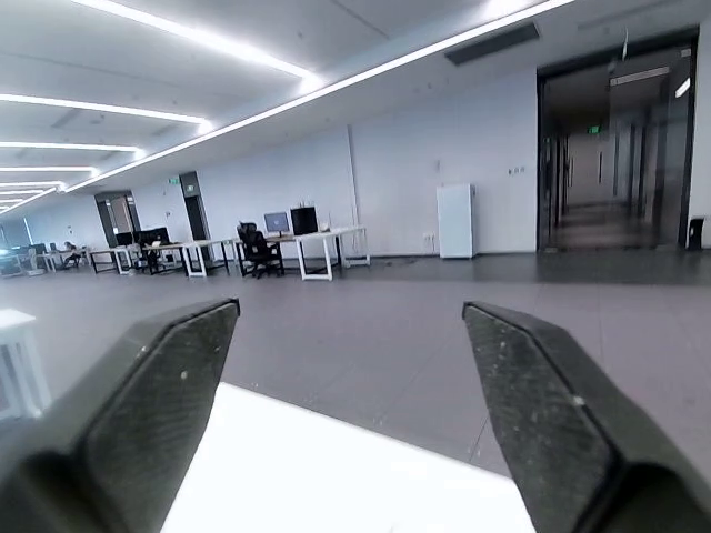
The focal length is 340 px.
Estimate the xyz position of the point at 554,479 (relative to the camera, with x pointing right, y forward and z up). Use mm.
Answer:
(37, 61, -35)

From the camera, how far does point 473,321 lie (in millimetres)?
94

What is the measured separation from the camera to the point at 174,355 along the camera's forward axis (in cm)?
6.9

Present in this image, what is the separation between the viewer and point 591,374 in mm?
61

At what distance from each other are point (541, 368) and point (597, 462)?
0.056ft

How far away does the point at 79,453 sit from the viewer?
0.049 meters

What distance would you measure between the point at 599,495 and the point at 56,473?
0.080 meters

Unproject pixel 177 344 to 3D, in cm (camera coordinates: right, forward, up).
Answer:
(-3.6, 7.0, -1.2)

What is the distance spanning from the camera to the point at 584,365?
62mm

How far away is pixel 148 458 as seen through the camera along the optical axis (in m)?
0.061

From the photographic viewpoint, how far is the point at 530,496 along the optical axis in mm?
69

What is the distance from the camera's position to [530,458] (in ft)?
0.223

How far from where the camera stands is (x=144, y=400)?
61mm

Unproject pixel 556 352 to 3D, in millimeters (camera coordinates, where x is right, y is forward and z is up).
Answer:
(39, 65, -13)

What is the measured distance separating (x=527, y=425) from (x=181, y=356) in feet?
0.238

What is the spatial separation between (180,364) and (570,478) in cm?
7.6
